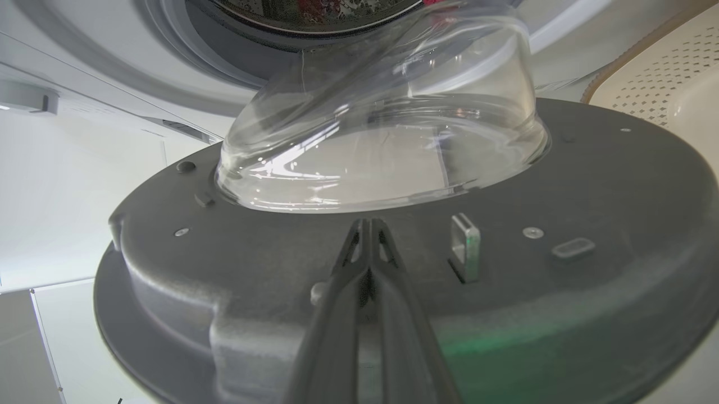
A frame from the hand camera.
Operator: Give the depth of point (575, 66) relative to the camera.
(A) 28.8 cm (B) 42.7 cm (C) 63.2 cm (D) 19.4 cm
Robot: (A)
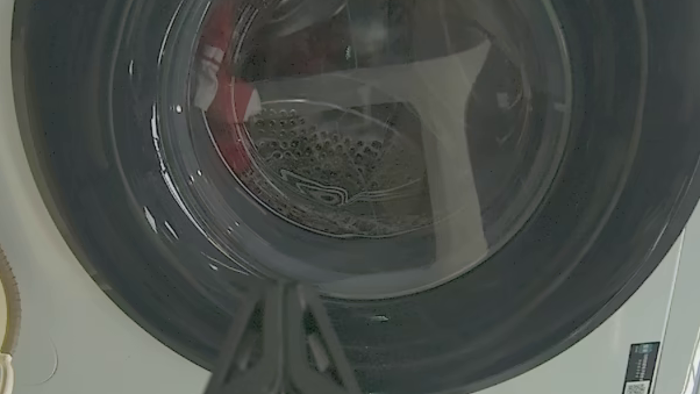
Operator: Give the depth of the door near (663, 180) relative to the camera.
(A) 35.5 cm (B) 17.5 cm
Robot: (A)
